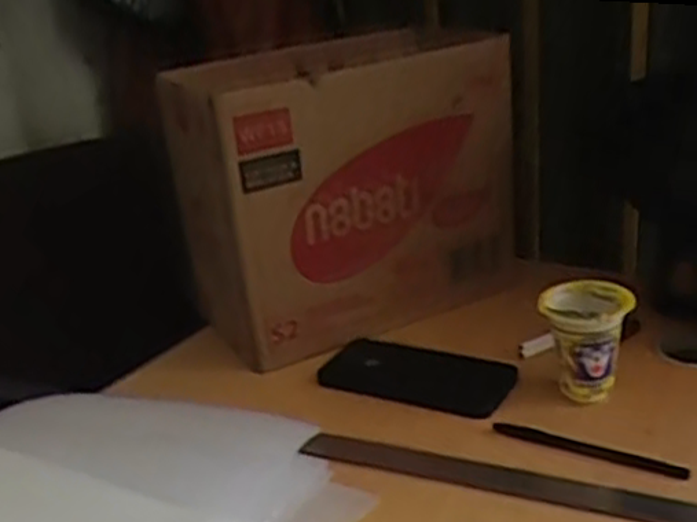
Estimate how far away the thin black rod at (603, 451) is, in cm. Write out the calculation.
Edge pixels: (492, 425), (691, 476)
True size ≈ 15.1 cm
Apparent size = √((691 - 492)² + (476 - 425)²) = 205 px
Focal length ≈ 880 px
Depth = focal length · true size / apparent size = 880 · 15.1 / 205 = 64.8 cm
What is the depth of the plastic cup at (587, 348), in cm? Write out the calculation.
Edge pixels: (588, 278), (588, 404)
True size ≈ 9.8 cm
Apparent size = 404 - 278 = 126 px
Depth = focal length · true size / apparent size = 880 · 9.8 / 126 = 68.4 cm
